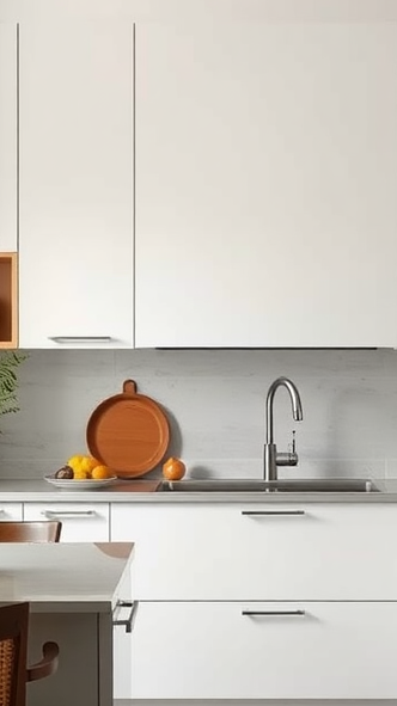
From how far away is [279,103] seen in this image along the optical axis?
4.88 metres

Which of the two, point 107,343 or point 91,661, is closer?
point 91,661

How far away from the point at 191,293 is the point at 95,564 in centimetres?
172

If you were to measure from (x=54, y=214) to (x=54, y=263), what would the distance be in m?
0.19

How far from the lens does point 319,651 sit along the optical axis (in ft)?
15.4

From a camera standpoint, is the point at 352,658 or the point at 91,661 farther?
the point at 352,658

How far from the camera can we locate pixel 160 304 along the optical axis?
4.90 m

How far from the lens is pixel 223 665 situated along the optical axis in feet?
15.4

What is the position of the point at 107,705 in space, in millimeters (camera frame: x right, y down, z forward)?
(-222, 858, 3147)

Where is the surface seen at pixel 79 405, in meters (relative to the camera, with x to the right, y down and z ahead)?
(-0.49, 0.22, 5.34)

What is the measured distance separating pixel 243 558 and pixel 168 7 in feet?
6.87

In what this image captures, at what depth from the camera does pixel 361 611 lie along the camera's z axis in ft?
15.4

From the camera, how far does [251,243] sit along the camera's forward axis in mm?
4883

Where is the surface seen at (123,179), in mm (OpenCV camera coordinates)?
(-283, -658, 4900)

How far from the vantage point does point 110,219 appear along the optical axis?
4.91 meters

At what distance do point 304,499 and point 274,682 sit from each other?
0.68 meters

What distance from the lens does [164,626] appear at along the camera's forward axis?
469 centimetres

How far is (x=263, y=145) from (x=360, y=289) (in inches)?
25.9

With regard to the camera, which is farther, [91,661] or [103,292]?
[103,292]

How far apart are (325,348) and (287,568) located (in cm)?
85

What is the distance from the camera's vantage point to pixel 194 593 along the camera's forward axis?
4696 mm
